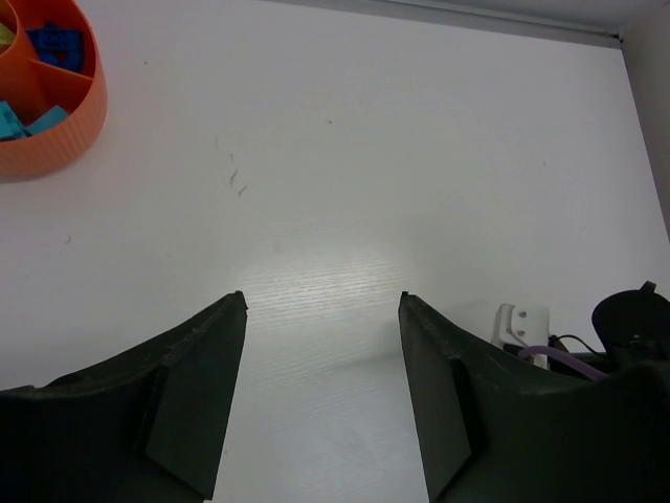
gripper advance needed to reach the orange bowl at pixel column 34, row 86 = 21.9 centimeters
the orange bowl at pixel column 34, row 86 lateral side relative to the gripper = left
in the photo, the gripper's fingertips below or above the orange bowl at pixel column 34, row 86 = below
